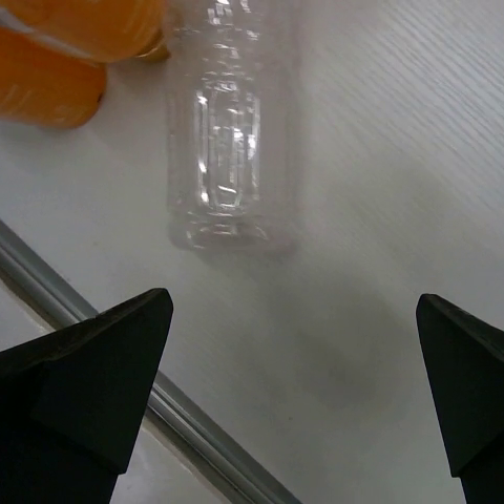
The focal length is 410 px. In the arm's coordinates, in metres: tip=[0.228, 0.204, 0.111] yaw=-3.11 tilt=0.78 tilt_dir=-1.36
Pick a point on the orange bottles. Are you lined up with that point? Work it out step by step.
Orange bottles: at (37, 79)
Going straight down, the gripper lands at: (328, 266)
Error right in the picture ≈ -0.135 m
Error up in the picture ≈ 0.095 m
Picture right, in the arm's axes = (cos(yaw), sin(yaw)) = (cos(-3.11), sin(-3.11)) = (-1.000, -0.032)
Picture up, in the arm's axes = (-sin(yaw), cos(yaw)) = (0.032, -1.000)
Move = error right × picture right + error up × picture up = -0.135 × (-1.000, -0.032) + 0.095 × (0.032, -1.000) = (0.138, -0.091) m
Target = tip + move = (0.228, 0.204) + (0.138, -0.091) = (0.366, 0.113) m
Distance to move = √(0.138² + (-0.091)²) = 0.165 m
Lined up (within 0.02 m)? 0.165 ≥ 0.02, so no
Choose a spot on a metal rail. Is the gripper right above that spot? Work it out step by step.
Metal rail: at (186, 417)
Going straight down, the gripper lands at: (328, 266)
Error right in the picture ≈ -0.097 m
Error up in the picture ≈ -0.109 m
Picture right, in the arm's axes = (cos(yaw), sin(yaw)) = (cos(-3.11), sin(-3.11)) = (-1.000, -0.032)
Picture up, in the arm's axes = (-sin(yaw), cos(yaw)) = (0.032, -1.000)
Move = error right × picture right + error up × picture up = -0.097 × (-1.000, -0.032) + (-0.109) × (0.032, -1.000) = (0.094, 0.112) m
Target = tip + move = (0.228, 0.204) + (0.094, 0.112) = (0.322, 0.316) m
Distance to move = √(0.094² + 0.112²) = 0.146 m
Lined up (within 0.02 m)? 0.146 ≥ 0.02, so no
